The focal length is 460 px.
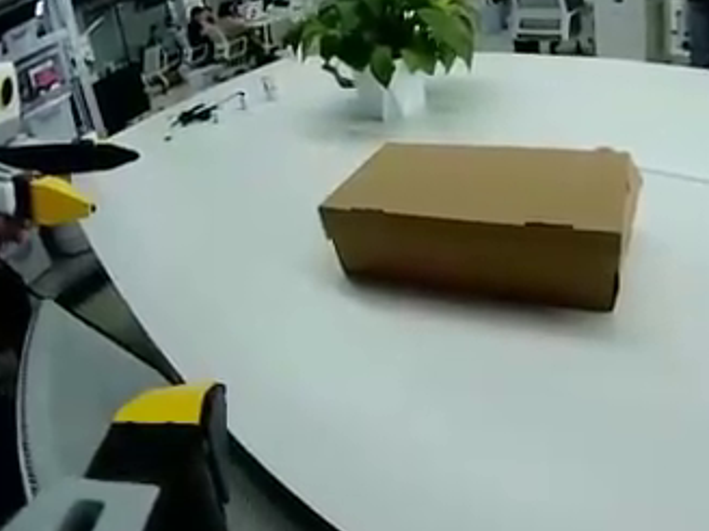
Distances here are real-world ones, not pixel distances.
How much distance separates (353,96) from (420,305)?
0.840 metres

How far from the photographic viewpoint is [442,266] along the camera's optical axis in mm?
436

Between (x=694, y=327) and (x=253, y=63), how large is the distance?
5.871 m

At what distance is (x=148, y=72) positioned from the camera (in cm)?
536.8

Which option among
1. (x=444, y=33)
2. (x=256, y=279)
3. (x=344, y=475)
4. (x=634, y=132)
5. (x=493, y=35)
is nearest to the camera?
(x=344, y=475)

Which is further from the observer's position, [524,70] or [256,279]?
[524,70]

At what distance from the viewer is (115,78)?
2476 mm

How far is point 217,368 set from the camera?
451 millimetres

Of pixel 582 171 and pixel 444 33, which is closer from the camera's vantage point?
pixel 582 171

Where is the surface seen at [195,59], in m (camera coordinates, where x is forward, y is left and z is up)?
(5.521, 2.310, 2.638)

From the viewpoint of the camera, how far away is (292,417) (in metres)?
0.379

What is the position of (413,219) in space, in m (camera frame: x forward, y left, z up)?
(0.415, -0.055, 0.043)

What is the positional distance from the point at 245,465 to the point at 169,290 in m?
0.312

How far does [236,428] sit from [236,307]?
0.174 m

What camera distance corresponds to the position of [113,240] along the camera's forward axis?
2.553ft

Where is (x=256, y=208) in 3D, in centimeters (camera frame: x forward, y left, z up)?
(72.2, 16.0, 8.7)

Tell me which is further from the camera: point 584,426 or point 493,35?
point 493,35

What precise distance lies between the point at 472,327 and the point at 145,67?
6.360 m

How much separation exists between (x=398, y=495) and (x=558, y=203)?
0.274 m

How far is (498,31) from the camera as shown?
13.692 ft

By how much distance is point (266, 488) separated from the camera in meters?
0.332

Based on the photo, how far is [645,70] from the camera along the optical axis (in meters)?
0.859

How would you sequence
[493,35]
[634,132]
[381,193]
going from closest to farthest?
[381,193] < [634,132] < [493,35]
